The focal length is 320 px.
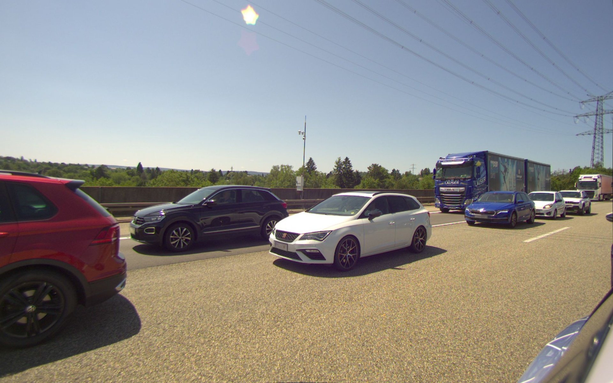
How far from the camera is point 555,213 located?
16.4 metres

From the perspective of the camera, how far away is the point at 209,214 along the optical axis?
7.72 m

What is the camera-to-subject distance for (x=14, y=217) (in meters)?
2.99

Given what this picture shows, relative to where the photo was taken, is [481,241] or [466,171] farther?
[466,171]

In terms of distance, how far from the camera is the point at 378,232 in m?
6.37

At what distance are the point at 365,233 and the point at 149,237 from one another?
475cm

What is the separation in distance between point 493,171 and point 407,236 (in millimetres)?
17056

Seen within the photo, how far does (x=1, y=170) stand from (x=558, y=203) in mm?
21364

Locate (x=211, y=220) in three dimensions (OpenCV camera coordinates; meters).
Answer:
(-2.24, 0.76, 7.78)

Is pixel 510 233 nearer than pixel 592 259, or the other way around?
pixel 592 259

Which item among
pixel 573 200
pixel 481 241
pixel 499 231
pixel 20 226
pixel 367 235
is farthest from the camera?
pixel 573 200

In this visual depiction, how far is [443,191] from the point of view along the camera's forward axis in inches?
798

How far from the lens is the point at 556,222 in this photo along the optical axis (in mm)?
14707

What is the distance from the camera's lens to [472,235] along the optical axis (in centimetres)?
1037

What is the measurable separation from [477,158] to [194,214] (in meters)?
17.9

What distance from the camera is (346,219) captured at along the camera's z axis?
5938 mm

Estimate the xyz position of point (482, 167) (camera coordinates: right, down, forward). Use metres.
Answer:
(10.93, -1.21, 19.21)

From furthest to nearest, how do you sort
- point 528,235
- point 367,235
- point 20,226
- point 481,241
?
point 528,235, point 481,241, point 367,235, point 20,226

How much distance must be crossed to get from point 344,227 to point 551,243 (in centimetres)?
707

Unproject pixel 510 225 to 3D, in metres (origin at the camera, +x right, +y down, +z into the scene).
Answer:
(8.36, 1.47, 12.70)

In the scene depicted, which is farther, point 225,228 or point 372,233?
point 225,228

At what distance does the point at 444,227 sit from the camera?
1232 centimetres

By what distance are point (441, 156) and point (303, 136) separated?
911cm
